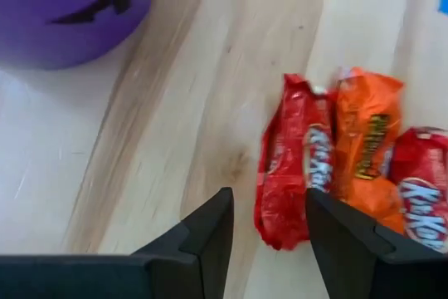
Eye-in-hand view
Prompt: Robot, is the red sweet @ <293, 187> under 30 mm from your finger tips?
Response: Yes.

